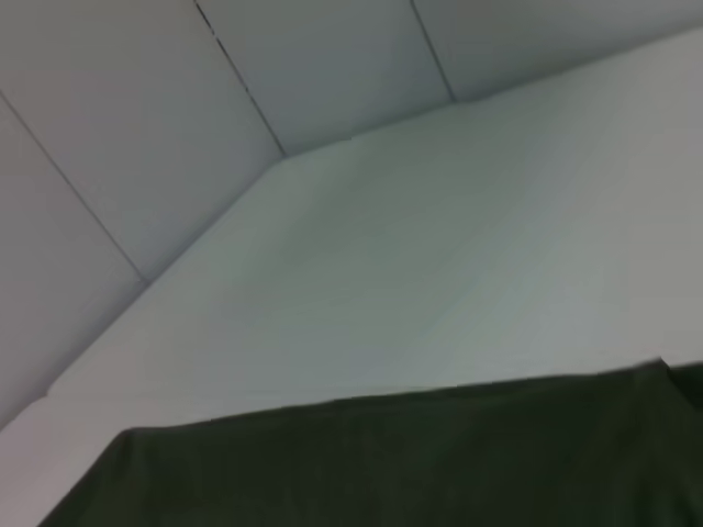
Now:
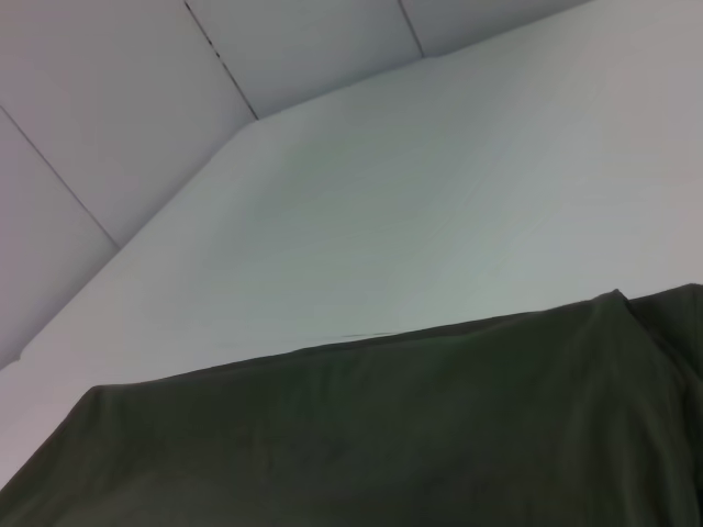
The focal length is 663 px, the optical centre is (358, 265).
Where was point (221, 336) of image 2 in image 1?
[251, 382]
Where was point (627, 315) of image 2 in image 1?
[670, 386]
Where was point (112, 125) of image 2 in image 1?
[145, 164]
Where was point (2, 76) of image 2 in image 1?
[41, 116]
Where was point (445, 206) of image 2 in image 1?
[477, 257]
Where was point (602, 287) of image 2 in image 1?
[641, 351]
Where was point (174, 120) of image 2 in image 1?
[204, 158]
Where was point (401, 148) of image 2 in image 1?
[431, 194]
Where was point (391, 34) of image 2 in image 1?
[420, 78]
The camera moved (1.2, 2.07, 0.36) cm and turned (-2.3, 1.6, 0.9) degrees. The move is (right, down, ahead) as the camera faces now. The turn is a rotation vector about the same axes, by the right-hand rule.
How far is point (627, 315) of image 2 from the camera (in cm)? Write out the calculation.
Match in image 1: (670, 386)
Lens distortion: small
Corrected for the turn = (670, 386) rotated by (2.3, -1.6, -0.9) degrees = (647, 353)
Parallax in y = 353 - 315 = 38 px
Pixels from centre = 353 - 265 = 88 px
Depth = (focal length × move down - pixels from centre × move ahead) / parallax = (663 × 2.07 - 88 × 0.36) / 38 = (1372.41 - 31.68) / 38 = 1340.73 / 38 = 35.3 cm
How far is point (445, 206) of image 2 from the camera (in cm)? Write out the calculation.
Match in image 1: (477, 257)
Lens distortion: small
Corrected for the turn = (477, 257) rotated by (2.3, -1.6, -0.9) degrees = (458, 229)
Parallax in y = 229 - 206 = 23 px
Pixels from centre = 229 - 265 = -36 px
Depth = (focal length × move down - pixels from centre × move ahead) / parallax = (663 × 2.07 - (-36) × 0.36) / 23 = (1372.41 - (-12.96)) / 23 = 1385.37 / 23 = 60.2 cm
